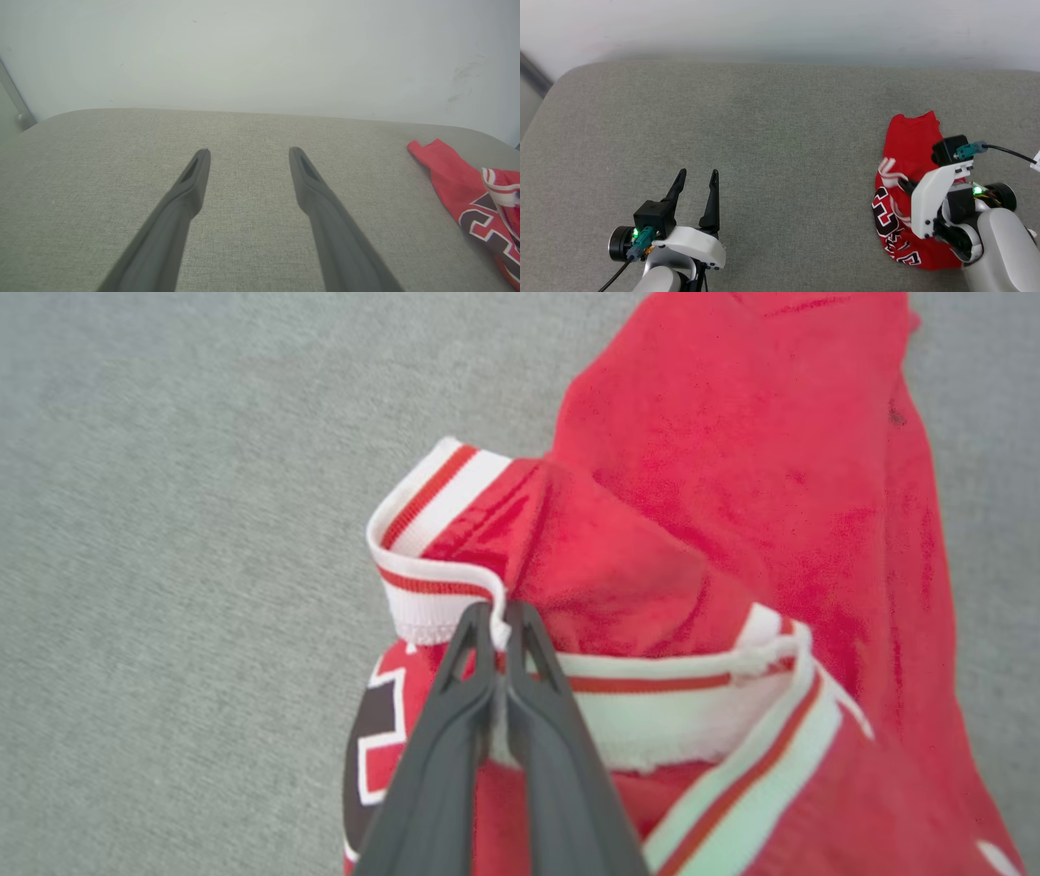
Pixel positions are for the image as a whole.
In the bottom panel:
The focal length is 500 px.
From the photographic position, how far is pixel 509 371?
192 millimetres

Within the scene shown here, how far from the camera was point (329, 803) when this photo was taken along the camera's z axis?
15.8cm

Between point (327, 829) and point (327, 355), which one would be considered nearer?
point (327, 829)

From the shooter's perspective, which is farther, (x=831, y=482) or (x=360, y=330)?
(x=360, y=330)

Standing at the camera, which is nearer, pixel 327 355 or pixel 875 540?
pixel 875 540

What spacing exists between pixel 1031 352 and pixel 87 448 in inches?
14.90

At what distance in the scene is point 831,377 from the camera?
0.574ft

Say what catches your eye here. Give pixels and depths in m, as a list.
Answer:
- red jersey (761, 432): 0.172 m

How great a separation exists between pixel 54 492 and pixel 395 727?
0.194 meters

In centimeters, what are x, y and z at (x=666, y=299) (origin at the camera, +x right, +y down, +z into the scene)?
(5.4, -10.5, 18.5)

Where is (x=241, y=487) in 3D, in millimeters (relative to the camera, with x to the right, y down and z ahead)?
(-108, -38, 187)

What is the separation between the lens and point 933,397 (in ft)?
0.589

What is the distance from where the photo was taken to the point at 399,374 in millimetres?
195

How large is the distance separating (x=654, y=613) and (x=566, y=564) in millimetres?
27

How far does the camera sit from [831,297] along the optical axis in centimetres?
18.7

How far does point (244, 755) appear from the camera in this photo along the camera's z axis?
0.538 ft

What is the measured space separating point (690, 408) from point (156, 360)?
22.6 cm

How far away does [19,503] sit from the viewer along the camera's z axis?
19.6cm
